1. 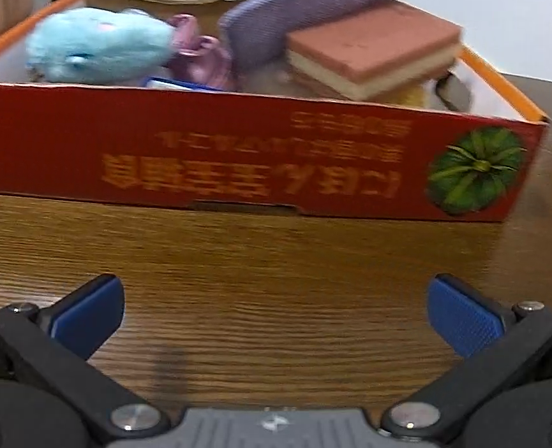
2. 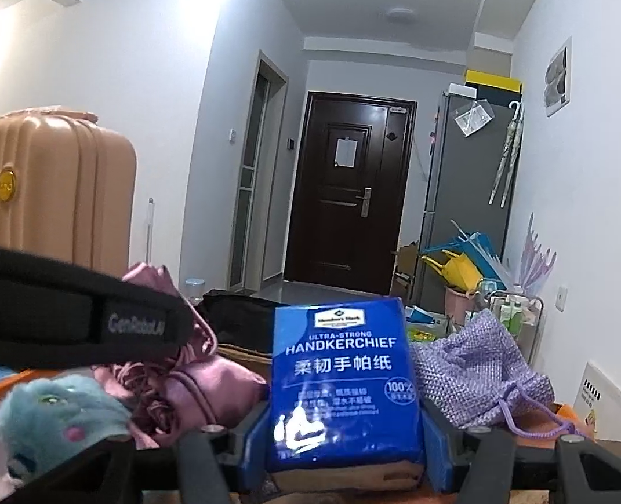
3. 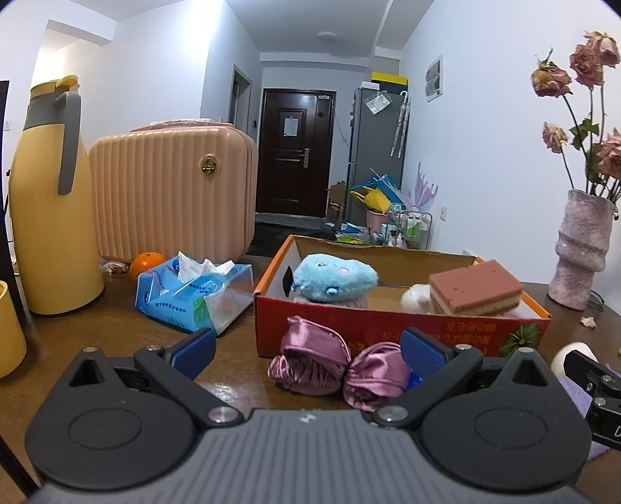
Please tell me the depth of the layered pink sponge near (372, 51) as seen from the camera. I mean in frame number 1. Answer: 25.9 cm
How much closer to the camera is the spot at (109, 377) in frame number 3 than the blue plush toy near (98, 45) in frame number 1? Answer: 15.6 cm
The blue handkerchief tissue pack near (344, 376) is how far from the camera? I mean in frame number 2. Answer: 13.2 cm
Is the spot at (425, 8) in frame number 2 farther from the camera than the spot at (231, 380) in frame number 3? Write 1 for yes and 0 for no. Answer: 1
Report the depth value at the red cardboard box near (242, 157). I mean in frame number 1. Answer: 22.9 cm
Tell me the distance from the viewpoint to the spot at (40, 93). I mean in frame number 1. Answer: 20.0 cm
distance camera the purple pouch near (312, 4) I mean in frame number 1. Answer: 28.0 cm
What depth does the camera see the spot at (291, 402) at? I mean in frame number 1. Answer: 16.7 cm
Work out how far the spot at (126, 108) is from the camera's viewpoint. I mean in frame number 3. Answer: 221.4 cm
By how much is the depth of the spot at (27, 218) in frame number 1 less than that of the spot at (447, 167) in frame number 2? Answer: 242.0 cm
